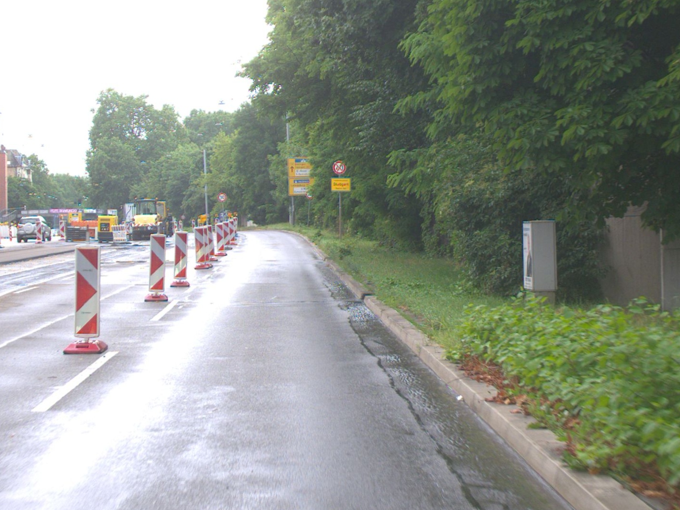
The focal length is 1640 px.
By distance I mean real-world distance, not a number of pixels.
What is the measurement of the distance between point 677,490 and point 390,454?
8.97 feet

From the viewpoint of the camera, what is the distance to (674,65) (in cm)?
2219

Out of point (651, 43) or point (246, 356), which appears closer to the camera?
point (246, 356)

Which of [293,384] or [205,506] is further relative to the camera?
[293,384]

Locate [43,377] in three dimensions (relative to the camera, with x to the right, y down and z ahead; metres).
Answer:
(-2.82, 1.17, 15.62)

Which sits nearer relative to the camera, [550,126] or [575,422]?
[575,422]

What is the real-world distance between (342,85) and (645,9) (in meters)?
33.9

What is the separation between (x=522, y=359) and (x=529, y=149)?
10.2 m

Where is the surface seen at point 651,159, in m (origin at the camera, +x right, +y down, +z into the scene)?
(4.19, -1.27, 22.10)

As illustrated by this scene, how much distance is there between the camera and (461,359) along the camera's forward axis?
1638cm

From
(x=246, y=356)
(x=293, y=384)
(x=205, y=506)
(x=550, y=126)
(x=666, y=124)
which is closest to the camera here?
(x=205, y=506)

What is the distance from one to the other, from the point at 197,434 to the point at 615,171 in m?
13.6

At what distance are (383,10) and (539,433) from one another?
2124cm

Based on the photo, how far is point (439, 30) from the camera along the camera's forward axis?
2980cm

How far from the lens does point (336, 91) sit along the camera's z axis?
53.4 meters

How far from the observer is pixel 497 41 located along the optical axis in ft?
73.3

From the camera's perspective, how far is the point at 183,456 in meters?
10.6

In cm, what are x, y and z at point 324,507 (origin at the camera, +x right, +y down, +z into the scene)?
(-8, 136, 887)

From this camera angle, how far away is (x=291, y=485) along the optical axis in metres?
9.61

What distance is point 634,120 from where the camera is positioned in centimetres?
2014

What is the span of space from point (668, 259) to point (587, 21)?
5.69 m

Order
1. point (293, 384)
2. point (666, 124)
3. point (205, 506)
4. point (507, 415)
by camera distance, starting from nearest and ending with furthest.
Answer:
point (205, 506)
point (507, 415)
point (293, 384)
point (666, 124)

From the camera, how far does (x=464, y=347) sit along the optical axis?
53.8 feet
